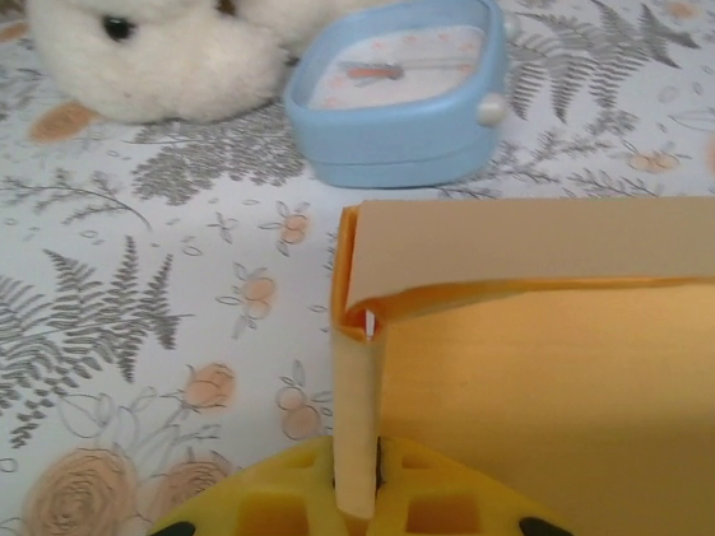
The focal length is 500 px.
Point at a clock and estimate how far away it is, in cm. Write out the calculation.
Location: (375, 124)
Edge pixels: (284, 91), (504, 91)
Span in the image = 504 - 284 = 220 px
Real span ≈ 9.0 cm
Depth = focal length · real span / span in the image = 500 · 9.0 / 220 = 20.5 cm
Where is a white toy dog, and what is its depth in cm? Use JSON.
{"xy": [143, 47], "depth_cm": 23.5}
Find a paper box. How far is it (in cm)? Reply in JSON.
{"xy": [560, 343], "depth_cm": 10.8}
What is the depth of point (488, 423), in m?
0.112
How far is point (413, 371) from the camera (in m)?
0.107
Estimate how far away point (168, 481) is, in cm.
16.6
